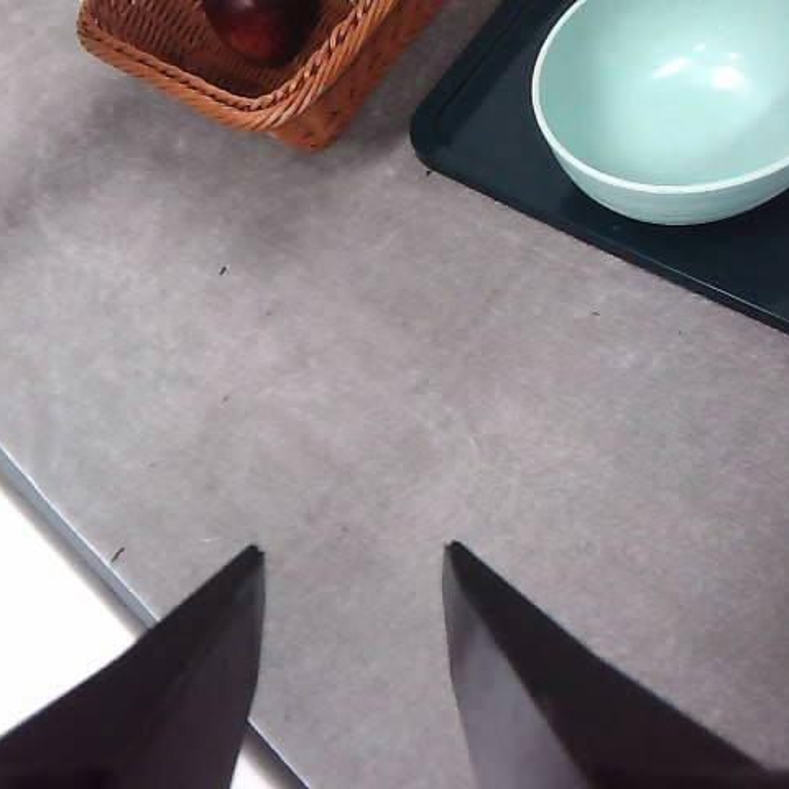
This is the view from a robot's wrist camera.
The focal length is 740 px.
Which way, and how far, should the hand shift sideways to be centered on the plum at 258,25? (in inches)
2.0 inches to the left, approximately.
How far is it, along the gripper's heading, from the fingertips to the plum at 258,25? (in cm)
35.0 centimetres from the fingertips.
